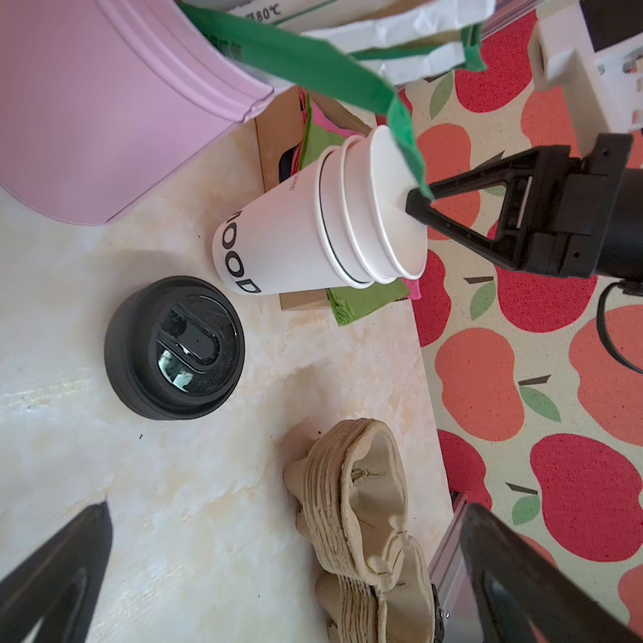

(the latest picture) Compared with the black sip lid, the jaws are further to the right in the image.
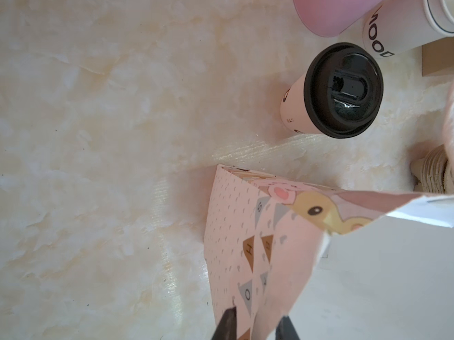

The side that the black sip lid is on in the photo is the right.
